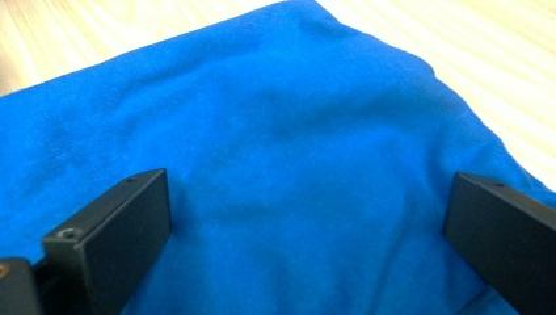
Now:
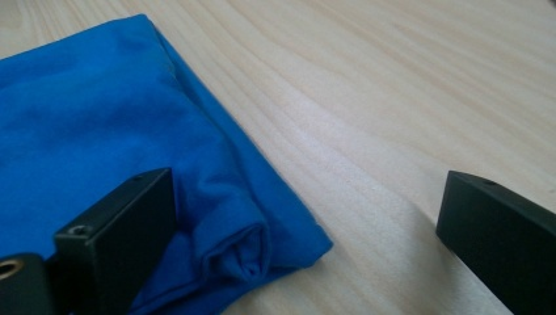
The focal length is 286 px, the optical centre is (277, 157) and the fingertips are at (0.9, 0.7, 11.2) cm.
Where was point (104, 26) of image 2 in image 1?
[279, 6]
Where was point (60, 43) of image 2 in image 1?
[241, 20]
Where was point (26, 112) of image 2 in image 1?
[243, 91]
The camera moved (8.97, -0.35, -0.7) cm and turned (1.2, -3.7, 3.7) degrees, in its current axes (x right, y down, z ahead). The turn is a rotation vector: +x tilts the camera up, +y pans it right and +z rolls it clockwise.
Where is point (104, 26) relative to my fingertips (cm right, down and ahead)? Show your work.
Same point in image 1: (279, 6)
Lens distortion: small
Corrected for the turn = (279, 6) rotated by (-1.2, 3.7, -3.7) degrees = (288, 13)
Shift in x = 288 - 104 = 184 px
Pixels from centre = 288 - 277 = 11 px
Depth = (focal length * move right - pixels from centre * move ahead) / shift = (286 * 8.97 - 11 * (-0.7)) / 184 = (2565.42 - (-7.7)) / 184 = 2573.12 / 184 = 14.0 cm
Right of the camera ~ -8.6 cm
Down from the camera ~ -6.5 cm
From the fingertips = (right, down, depth) - fingertips = (-8.6, -6.5, 14.0) - (0.9, 0.7, 11.2) = (-9.5, -7.2, 2.8) cm
Between the fingers? no
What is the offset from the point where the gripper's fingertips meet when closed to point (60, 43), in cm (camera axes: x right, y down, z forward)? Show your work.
Same point in image 1: (241, 20)
Lens distortion: small
Corrected for the turn = (241, 20) rotated by (-1.2, 3.7, -3.7) degrees = (251, 30)
Shift in x = 251 - 60 = 191 px
Pixels from centre = 251 - 277 = -26 px
Depth = (focal length * move right - pixels from centre * move ahead) / shift = (286 * 8.97 - (-26) * (-0.7)) / 191 = (2565.42 - 18.2) / 191 = 2547.22 / 191 = 13.3 cm
Right of the camera = (x - centre x) * depth / focal length = (60 - 277) * 13.3 / 286 = -10.1 cm
Down from the camera = (y - centre y) * depth / focal length = (43 - 157) * 13.3 / 286 = -5.3 cm
From the fingertips = (right, down, depth) - fingertips = (-10.1, -5.3, 13.3) - (0.9, 0.7, 11.2) = (-11.0, -6.0, 2.1) cm
Between the fingers? no
